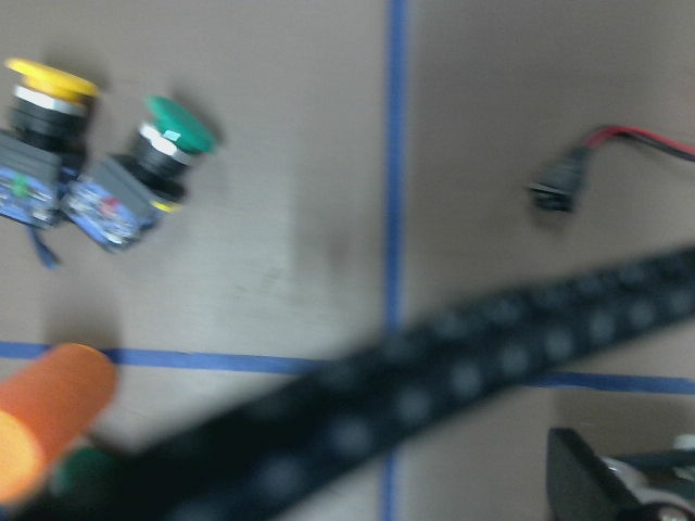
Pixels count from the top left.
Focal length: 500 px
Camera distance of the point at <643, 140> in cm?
26.9
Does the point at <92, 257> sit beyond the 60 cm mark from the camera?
no
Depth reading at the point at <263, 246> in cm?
28.3
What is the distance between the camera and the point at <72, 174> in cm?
27.8
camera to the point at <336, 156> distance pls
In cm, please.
27.5
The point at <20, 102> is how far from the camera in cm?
26.8
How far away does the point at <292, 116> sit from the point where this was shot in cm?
27.3
